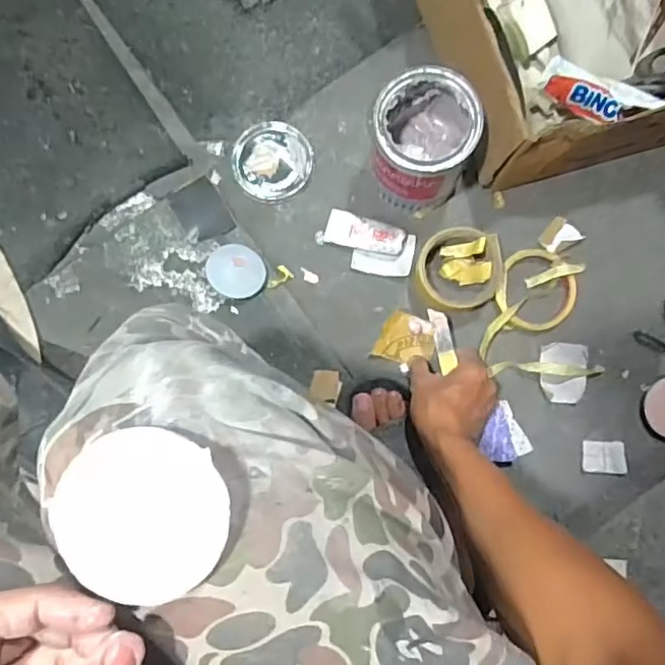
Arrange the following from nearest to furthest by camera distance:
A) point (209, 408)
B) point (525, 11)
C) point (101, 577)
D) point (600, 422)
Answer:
point (101, 577)
point (209, 408)
point (525, 11)
point (600, 422)

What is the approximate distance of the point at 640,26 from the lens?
2.010ft

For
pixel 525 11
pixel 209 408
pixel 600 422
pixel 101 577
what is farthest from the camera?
pixel 600 422

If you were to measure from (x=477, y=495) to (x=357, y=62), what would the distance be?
0.521 meters

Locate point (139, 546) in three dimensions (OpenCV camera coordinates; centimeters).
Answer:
(-7.4, 8.2, 22.6)

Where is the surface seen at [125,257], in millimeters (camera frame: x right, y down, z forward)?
(-239, -86, 678)

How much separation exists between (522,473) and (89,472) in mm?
536

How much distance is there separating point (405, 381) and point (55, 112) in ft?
1.685

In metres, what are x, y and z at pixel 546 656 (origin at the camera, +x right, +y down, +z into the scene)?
(0.129, 0.195, 0.354)

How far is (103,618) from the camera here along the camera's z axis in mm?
223

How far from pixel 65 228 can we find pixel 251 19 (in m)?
0.333

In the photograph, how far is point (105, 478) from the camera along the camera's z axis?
0.739 feet

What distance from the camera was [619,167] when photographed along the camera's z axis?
679mm

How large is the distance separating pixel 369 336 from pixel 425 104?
10.12 inches

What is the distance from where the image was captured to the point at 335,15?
0.709 meters

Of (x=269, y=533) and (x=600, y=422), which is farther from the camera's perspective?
(x=600, y=422)

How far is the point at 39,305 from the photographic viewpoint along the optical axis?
67.9cm

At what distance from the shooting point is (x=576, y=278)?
661mm

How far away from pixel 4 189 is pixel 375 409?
503mm

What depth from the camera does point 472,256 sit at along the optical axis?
64.1 cm

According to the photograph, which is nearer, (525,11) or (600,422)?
(525,11)

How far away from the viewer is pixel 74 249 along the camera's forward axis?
0.682 meters

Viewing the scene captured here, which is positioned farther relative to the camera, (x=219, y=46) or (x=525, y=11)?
(x=219, y=46)
